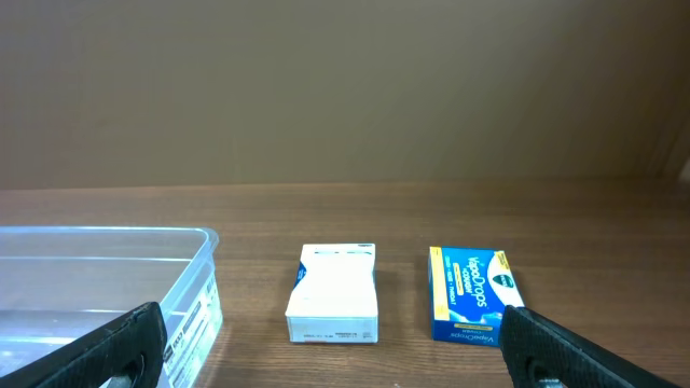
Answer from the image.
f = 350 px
Measured sideways from the fingers, the position of the container at (82, 273) is 26.1 cm to the left.
Relative to my fingers, the blue-yellow box at (472, 287) is on my right.
The gap from the gripper tips to the white box at (331, 313) is around 21.5 cm.
The depth of the blue-yellow box at (472, 287) is 33.2 cm.
The approach depth from the fingertips to the container at (82, 273) is about 20.8 cm.
